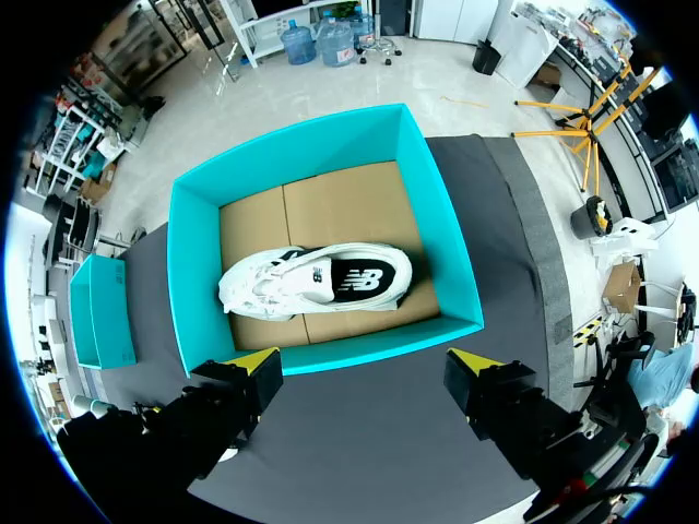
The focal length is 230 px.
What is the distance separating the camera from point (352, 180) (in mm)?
376

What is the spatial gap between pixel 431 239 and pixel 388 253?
8.7 centimetres

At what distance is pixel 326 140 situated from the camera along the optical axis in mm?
291

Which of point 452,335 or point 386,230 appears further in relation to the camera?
point 386,230

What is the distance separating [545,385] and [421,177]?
1.557 feet

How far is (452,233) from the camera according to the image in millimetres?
230

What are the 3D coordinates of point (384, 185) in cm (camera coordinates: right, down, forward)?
(3.5, -14.4, 37.4)

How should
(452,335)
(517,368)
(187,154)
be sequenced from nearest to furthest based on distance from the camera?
(517,368)
(452,335)
(187,154)

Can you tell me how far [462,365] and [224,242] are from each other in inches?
16.73

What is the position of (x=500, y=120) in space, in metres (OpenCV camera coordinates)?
(1.053, -1.148, 1.268)

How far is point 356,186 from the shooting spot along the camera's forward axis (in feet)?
1.229

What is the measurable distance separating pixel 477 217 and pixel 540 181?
4.512 ft

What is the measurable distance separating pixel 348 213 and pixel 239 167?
194mm

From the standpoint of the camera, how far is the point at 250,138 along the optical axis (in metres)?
1.307

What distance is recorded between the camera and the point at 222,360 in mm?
295

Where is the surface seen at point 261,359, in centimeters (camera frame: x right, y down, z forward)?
(-4.5, 3.9, 8.7)

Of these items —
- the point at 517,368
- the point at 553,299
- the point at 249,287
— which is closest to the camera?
the point at 517,368

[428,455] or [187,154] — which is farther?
[187,154]

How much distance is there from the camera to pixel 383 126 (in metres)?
0.283

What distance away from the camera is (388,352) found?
21.1 centimetres

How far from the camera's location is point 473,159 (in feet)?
1.255

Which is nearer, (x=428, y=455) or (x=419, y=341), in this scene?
(x=419, y=341)

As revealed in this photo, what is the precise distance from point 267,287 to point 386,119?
0.277 meters
